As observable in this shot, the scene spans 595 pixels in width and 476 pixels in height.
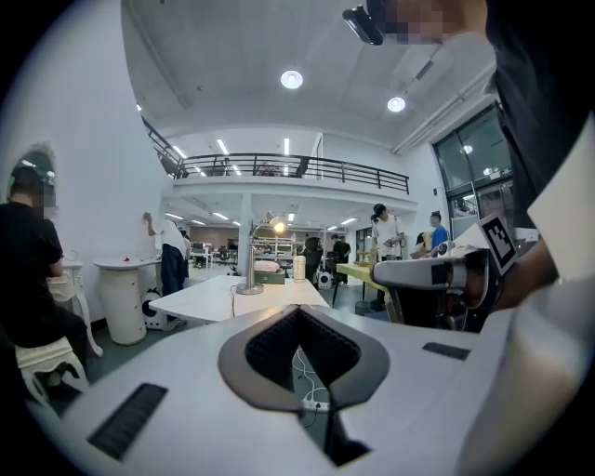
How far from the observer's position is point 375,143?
13.293 feet

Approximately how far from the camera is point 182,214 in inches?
201.73

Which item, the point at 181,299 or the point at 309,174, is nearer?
the point at 181,299

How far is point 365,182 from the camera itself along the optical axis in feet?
12.728

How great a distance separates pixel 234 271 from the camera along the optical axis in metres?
2.824

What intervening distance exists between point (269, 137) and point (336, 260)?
5210mm

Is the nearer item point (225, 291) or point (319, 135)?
point (225, 291)

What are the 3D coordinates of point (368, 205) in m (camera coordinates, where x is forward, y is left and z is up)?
(3.855, -2.152, 0.904)

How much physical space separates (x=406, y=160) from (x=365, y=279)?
521.3 cm

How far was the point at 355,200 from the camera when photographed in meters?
3.594

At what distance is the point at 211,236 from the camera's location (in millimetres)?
6556

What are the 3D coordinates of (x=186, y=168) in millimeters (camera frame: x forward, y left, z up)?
(3499, 3450, 2129)

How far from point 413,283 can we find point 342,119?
5.414 m

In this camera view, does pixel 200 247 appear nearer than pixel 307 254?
No

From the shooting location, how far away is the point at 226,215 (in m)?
5.495

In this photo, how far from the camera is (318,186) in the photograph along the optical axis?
11.324 feet

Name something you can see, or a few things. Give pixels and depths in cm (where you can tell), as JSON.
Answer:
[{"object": "lamp", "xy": [248, 264]}, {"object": "white table", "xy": [215, 300], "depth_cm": 51.5}, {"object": "round pedestal table", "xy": [125, 290]}]

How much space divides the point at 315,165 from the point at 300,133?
6.757ft
